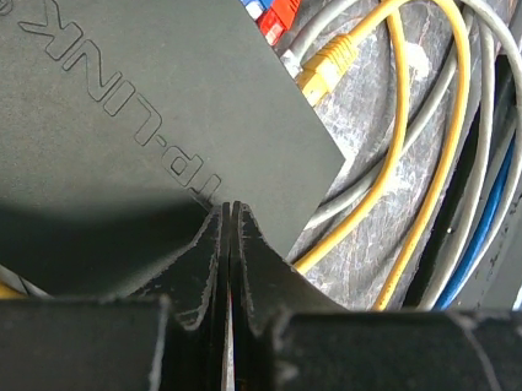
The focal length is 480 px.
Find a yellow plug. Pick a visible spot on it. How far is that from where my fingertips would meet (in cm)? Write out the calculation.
Where the fingertips would meet: pixel (229, 215), depth: about 14.9 cm
Yellow plug: pixel (328, 66), depth: about 17.9 cm
Forward = object depth - fingertip depth = 17.9 - 14.9 = 3.0 cm
Right of the fingertips: about 3.6 cm
Down from the fingertips: about -5.2 cm
Straight-line distance = sqrt(forward^2 + right^2 + down^2) = sqrt(3.0^2 + 3.6^2 + (-5.2)^2) = 7.0 cm
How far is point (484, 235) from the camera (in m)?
0.300
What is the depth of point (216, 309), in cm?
7.4
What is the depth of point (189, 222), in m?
0.141
